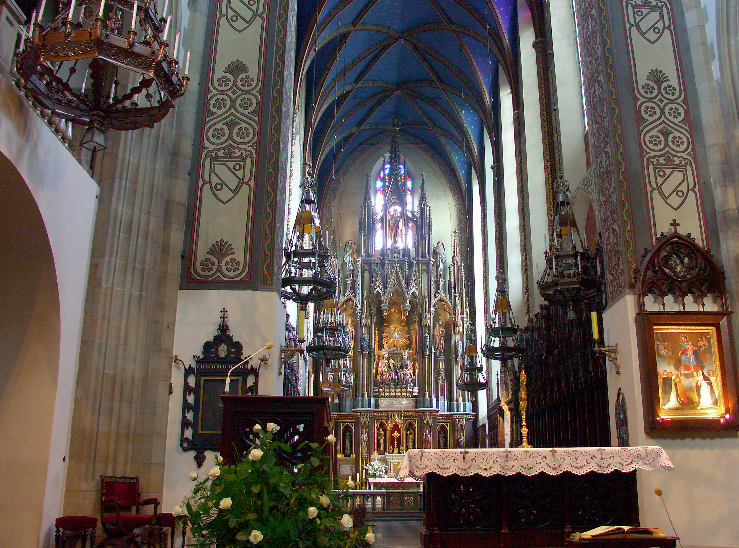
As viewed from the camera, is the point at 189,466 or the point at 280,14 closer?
the point at 189,466

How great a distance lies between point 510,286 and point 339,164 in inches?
400

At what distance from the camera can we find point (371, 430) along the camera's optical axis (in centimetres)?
2138

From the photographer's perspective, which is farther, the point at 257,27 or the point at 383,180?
the point at 383,180

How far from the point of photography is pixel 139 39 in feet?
28.6

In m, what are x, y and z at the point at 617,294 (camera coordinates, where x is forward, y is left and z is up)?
(8.86, -3.17, -0.27)

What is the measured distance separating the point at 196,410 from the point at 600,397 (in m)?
5.56

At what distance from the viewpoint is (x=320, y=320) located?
1412 cm

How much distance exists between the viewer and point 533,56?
15724 millimetres

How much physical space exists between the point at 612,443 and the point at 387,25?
14849mm

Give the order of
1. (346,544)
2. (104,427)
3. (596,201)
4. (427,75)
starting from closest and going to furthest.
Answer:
(346,544) < (104,427) < (596,201) < (427,75)

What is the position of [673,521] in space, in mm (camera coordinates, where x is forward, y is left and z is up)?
(7825, -3441, -2804)

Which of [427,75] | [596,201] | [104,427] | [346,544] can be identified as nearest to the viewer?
[346,544]

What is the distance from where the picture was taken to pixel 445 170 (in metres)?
26.1

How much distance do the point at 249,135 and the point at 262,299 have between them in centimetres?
240

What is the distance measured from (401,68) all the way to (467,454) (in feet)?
57.6

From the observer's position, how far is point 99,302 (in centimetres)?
792

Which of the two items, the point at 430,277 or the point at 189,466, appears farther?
the point at 430,277

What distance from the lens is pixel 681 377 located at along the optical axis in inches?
321

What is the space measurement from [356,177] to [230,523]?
23.0 metres

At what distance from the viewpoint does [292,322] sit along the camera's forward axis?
17.3 meters

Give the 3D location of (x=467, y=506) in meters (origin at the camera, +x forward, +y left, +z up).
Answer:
(7.06, -0.99, -2.36)

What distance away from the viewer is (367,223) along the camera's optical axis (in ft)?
81.9
